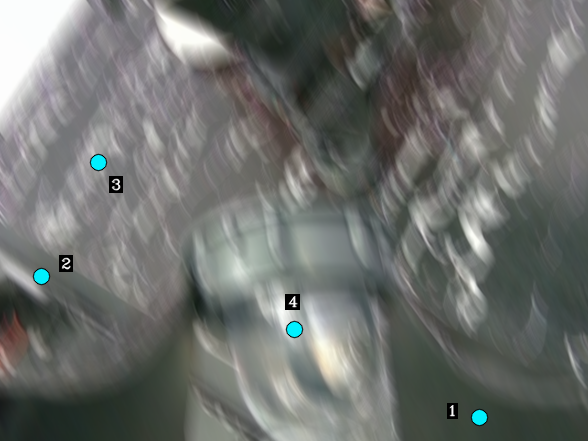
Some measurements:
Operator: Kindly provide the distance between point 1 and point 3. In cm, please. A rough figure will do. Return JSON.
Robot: {"estimate_cm": 57}
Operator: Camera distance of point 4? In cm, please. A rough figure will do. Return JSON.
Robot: {"estimate_cm": 11}
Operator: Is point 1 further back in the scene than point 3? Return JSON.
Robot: {"estimate": false}
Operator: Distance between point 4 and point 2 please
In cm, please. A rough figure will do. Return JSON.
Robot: {"estimate_cm": 52}
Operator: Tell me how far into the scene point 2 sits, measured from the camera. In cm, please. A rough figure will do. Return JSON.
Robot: {"estimate_cm": 53}
